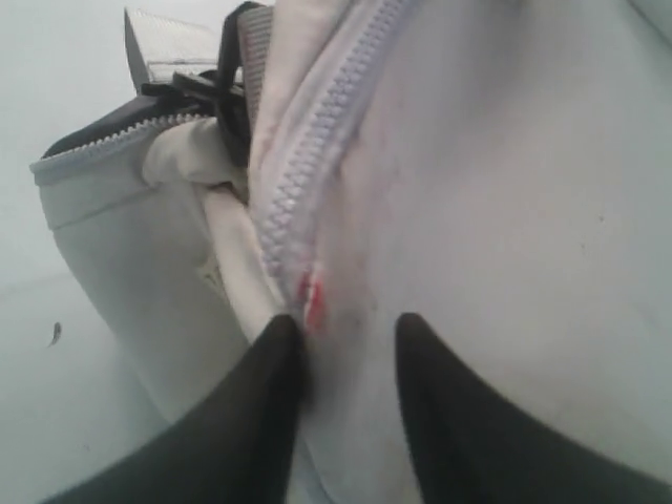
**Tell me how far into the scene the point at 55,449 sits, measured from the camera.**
26.0 cm

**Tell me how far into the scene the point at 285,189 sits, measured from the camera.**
10.9 cm

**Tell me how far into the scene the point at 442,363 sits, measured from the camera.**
9.2 cm

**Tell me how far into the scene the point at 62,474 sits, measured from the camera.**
25.7 cm

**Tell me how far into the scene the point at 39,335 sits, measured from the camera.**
27.6 cm

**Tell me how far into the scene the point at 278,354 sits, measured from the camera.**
9.8 cm

